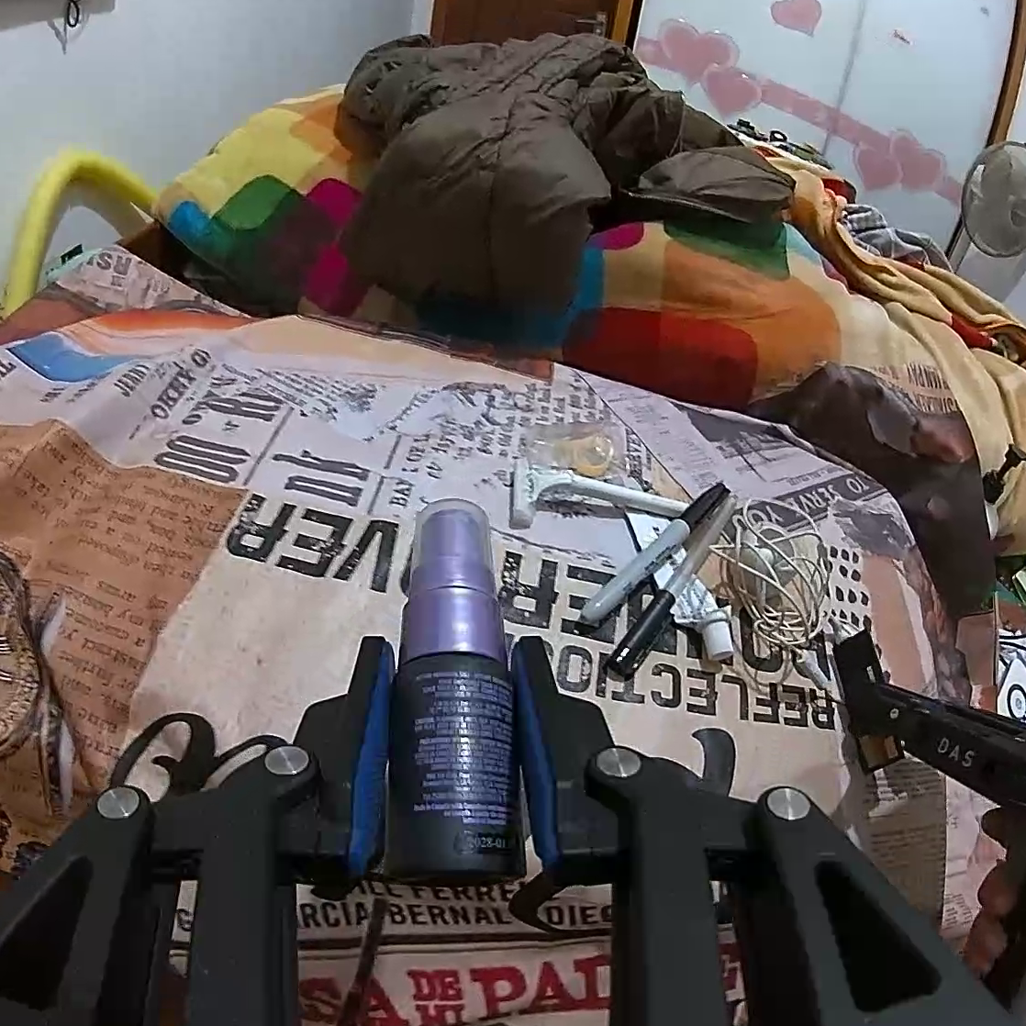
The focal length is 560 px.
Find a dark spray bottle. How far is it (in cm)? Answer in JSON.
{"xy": [454, 749], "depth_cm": 9.3}
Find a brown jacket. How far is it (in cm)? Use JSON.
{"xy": [509, 171], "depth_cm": 33.3}
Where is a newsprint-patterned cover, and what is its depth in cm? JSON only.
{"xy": [105, 510], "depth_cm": 27.4}
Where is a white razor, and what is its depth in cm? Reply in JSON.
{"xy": [618, 495], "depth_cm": 30.3}
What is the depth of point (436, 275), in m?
0.40
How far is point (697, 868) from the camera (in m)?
0.05
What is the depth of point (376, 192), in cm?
37.6
